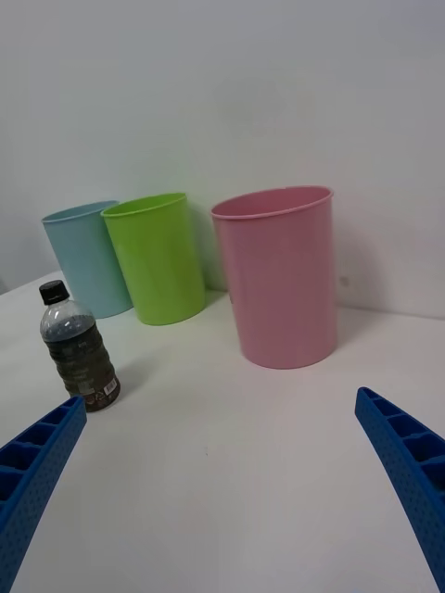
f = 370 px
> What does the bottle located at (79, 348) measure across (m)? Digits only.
0.066
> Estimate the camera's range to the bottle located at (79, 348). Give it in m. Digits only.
0.463
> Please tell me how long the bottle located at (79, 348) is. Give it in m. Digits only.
0.187
